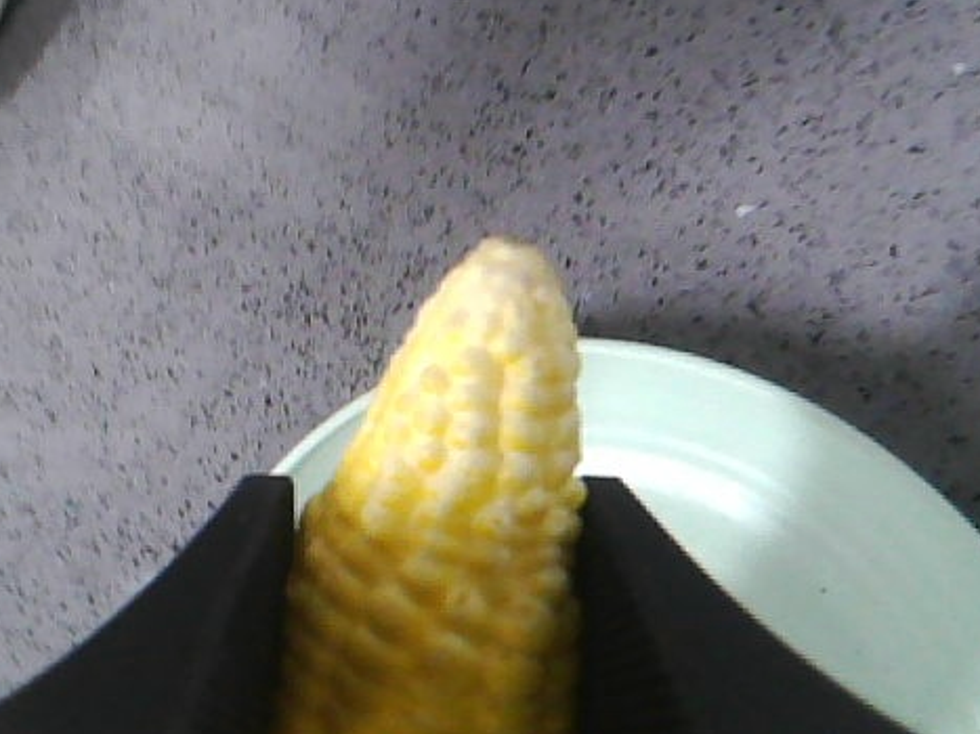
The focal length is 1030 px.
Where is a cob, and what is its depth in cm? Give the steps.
Position in the image: (429, 663)
Edges: (300, 534), (575, 536)
Size in pixels = sqrt((575 - 300)^2 + (536 - 534)^2) = 275 px
Physical size: about 3.0 cm
Distance = focal length * physical size / size in pixels = 1030 * 3.0 / 275 = 11.2 cm
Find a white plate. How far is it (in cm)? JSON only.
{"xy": [844, 552], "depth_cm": 19.2}
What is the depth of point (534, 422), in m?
0.109
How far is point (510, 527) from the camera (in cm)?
10.7
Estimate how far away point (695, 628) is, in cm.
8.4
